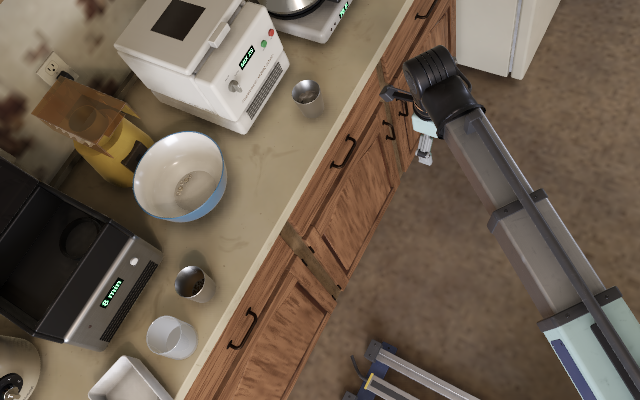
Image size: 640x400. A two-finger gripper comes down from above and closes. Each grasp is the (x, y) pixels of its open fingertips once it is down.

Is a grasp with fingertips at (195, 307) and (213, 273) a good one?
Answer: Yes

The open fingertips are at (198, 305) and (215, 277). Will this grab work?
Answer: Yes

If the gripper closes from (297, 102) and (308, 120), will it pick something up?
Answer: Yes

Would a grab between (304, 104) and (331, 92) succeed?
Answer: No

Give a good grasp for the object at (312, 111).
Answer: [[298, 113], [325, 100]]

